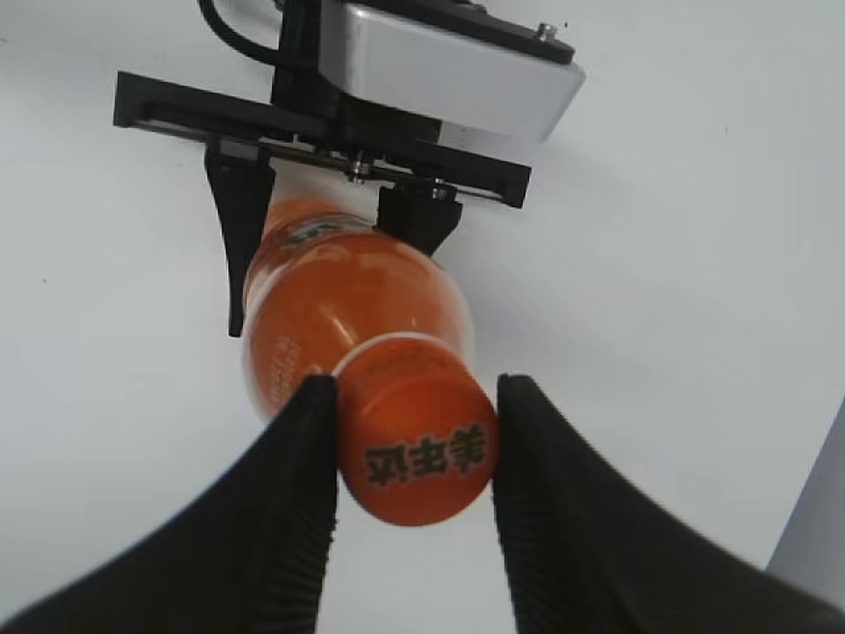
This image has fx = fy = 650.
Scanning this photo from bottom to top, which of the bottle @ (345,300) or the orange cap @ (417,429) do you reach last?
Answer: the bottle
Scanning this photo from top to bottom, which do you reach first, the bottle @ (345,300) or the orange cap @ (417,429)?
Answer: the bottle
